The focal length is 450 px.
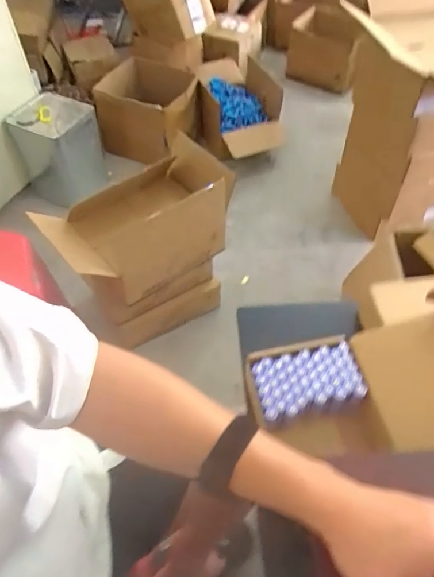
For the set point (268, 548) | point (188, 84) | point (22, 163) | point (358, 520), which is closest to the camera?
point (358, 520)

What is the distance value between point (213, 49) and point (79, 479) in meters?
1.949

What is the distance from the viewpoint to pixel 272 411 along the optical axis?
51.2cm

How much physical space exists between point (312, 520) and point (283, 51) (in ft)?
7.800

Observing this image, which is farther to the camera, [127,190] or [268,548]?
[127,190]

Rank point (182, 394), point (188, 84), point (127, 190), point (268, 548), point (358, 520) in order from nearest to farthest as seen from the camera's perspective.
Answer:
point (358, 520), point (182, 394), point (268, 548), point (127, 190), point (188, 84)

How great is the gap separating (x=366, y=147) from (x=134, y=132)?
858mm

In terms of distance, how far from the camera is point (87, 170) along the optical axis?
5.783 feet

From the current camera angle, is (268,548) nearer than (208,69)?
Yes

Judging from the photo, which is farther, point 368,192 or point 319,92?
point 319,92

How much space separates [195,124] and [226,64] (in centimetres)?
34.4

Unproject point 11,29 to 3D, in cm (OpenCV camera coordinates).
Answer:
(-66.8, -84.4, 150.5)

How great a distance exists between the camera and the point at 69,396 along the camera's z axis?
0.369 metres

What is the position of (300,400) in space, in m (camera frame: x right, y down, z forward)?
(0.097, 0.130, 0.522)

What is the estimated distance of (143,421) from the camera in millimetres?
381

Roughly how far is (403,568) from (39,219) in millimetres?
1076

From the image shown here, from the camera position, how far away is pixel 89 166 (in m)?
1.779

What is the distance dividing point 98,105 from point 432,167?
3.997 feet

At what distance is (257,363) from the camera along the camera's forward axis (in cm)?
54.8

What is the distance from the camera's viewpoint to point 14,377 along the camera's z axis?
1.105ft

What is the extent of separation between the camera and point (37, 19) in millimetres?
1876

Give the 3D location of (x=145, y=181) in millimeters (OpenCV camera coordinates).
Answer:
(-193, -290, 1241)

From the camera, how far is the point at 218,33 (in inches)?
79.22
